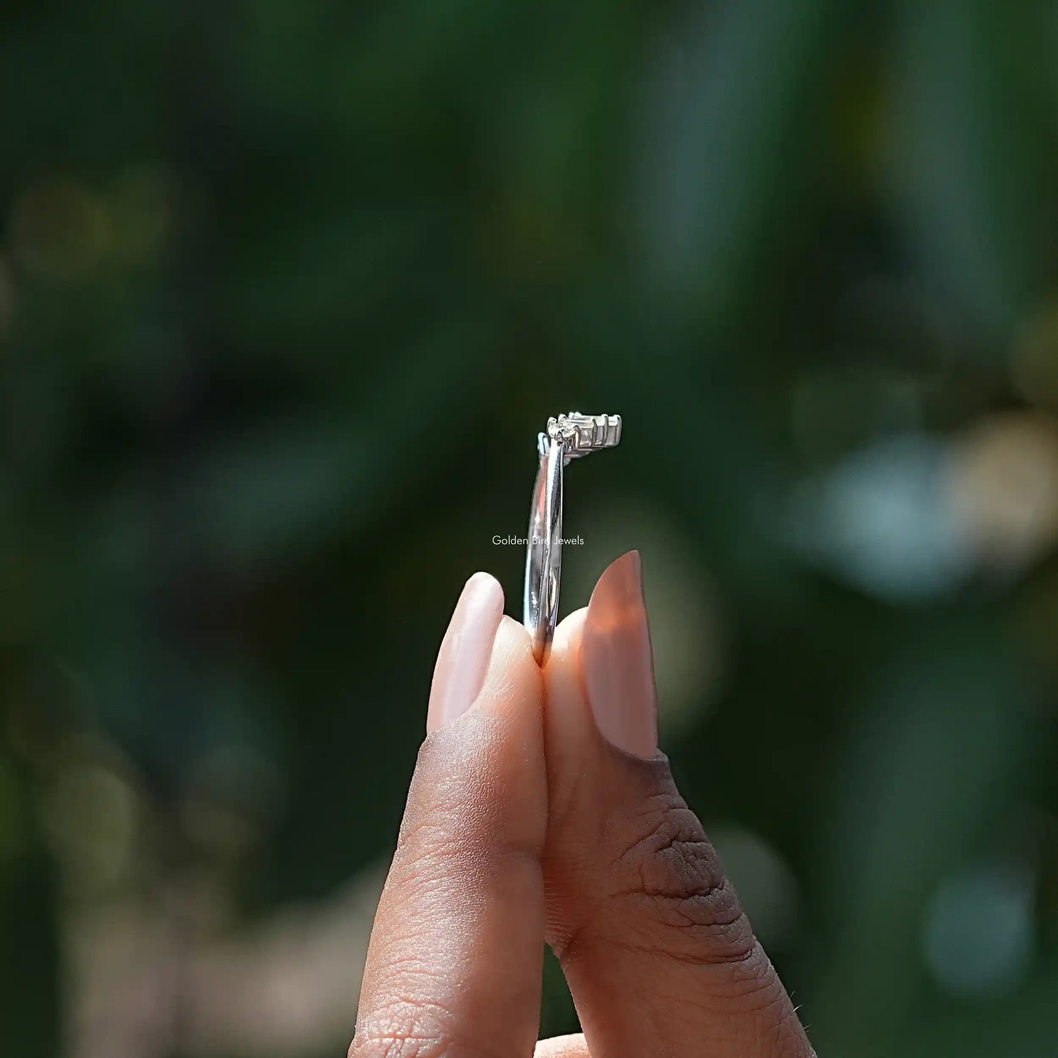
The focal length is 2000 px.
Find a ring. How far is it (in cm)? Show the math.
Pixel: (548, 515)
Opposite edges: (533, 655), (578, 412)
Size in pixels = sqrt((578 - 533)^2 + (655 - 412)^2) = 247 px
True size ≈ 1.9 cm
Distance from the camera = focal length * true size / size in pixels = 2000 * 1.9 / 247 = 15.4 cm
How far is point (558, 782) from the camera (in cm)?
14.3
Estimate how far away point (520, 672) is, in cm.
14.3
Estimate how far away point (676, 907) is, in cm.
14.4
